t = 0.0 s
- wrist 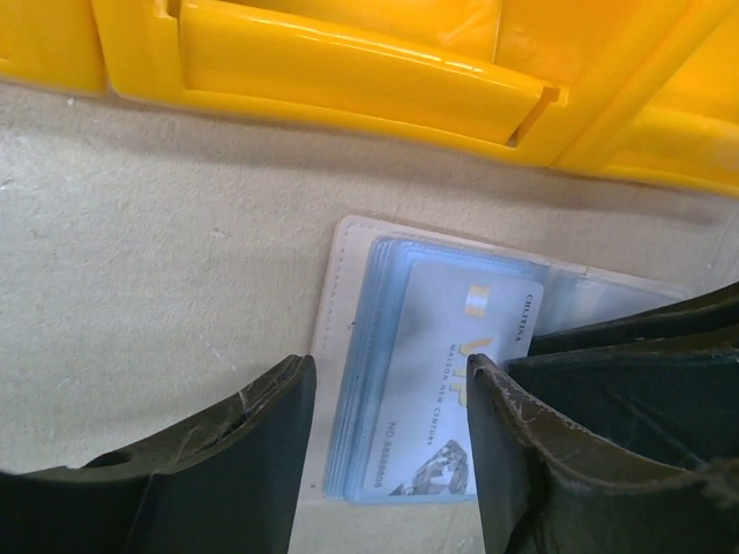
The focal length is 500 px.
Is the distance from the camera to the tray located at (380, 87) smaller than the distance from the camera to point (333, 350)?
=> yes
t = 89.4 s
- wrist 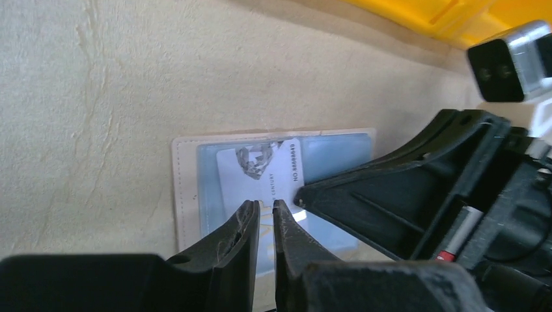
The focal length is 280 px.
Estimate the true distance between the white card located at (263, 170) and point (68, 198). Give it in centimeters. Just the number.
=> 10.5
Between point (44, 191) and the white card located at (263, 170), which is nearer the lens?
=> point (44, 191)
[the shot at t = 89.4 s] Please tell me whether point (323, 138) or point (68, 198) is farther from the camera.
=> point (323, 138)
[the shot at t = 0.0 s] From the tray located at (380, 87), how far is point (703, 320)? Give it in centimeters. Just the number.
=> 12.3
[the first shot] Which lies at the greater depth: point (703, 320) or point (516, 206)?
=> point (516, 206)
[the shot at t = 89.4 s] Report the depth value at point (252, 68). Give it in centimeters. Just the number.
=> 17.0
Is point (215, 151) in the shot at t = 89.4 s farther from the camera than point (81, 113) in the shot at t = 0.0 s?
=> yes
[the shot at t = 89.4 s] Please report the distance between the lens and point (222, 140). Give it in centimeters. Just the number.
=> 17.0
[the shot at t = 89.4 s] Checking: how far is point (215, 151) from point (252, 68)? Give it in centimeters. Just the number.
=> 5.5
